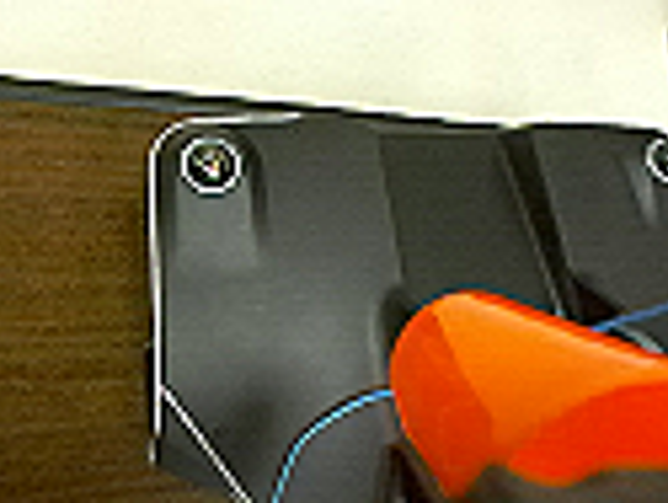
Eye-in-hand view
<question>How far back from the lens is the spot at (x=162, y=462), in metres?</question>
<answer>0.379</answer>
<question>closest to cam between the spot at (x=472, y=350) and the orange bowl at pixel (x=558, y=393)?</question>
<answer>orange bowl at pixel (x=558, y=393)</answer>
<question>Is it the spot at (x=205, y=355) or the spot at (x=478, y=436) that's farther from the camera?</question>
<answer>spot at (x=205, y=355)</answer>
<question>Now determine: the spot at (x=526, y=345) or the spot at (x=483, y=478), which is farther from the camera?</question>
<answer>spot at (x=526, y=345)</answer>
